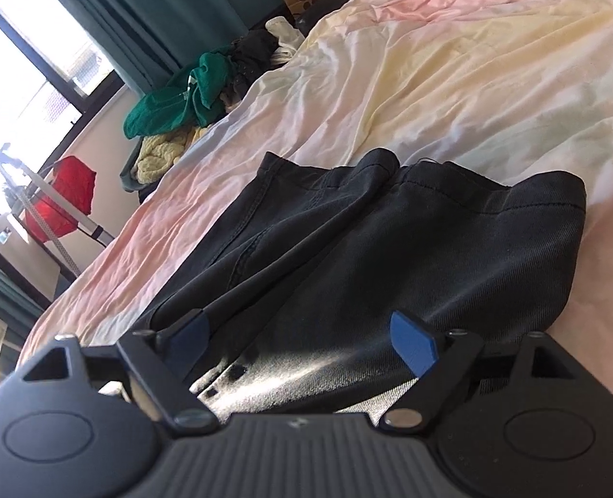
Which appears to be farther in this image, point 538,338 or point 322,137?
point 322,137

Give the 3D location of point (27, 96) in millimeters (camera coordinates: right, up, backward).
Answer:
(-1530, 812, -1390)

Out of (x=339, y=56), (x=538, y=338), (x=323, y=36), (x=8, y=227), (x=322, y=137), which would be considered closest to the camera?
(x=538, y=338)

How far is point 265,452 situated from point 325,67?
655 mm

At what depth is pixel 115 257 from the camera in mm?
643

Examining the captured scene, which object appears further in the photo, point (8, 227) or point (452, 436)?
point (8, 227)

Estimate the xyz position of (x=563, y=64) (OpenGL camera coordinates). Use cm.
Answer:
(27.5, 19.0, -27.1)

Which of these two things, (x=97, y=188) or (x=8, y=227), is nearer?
(x=8, y=227)

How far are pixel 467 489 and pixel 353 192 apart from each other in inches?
11.36

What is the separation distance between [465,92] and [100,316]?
65.4 cm

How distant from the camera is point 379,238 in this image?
0.258 metres

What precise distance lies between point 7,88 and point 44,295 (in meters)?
1.292

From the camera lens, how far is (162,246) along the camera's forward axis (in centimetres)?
56.4

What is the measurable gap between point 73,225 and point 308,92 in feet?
4.170

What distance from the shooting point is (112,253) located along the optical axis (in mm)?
649

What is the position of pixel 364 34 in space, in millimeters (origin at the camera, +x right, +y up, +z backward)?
(112, 404, -589)

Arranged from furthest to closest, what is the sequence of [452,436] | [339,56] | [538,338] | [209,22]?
[209,22], [339,56], [538,338], [452,436]

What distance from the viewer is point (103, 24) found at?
1.231m

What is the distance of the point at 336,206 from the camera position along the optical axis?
317mm

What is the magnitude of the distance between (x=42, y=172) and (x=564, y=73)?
6.571 ft

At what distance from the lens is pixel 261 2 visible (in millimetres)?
1529

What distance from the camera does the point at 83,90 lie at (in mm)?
1510

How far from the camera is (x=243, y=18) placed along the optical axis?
1.529m
